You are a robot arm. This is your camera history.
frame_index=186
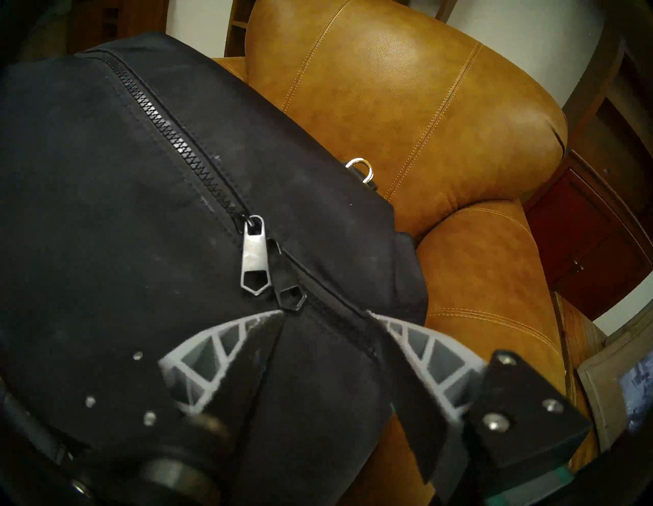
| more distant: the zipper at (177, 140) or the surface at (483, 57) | The surface at (483, 57) |
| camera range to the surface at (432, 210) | 0.495 metres |
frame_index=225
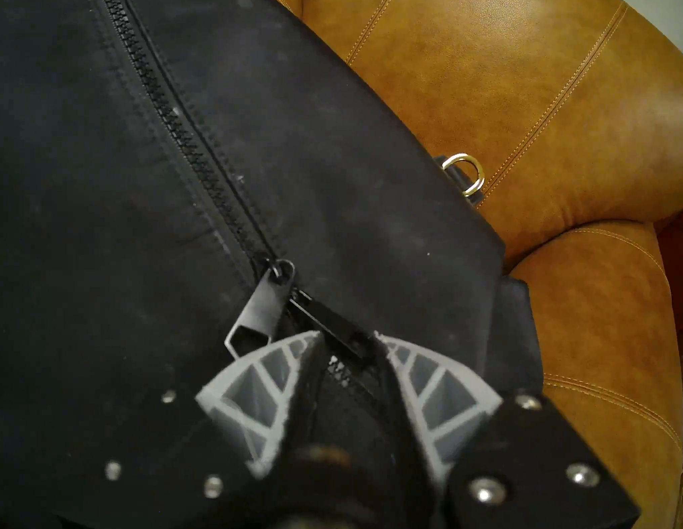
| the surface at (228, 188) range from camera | 0.120 metres |
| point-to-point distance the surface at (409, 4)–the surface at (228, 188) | 0.469 metres |
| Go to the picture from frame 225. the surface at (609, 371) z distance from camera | 0.268 metres |
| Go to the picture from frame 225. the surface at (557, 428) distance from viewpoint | 0.063 metres |
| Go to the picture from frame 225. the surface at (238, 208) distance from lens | 0.120 metres |
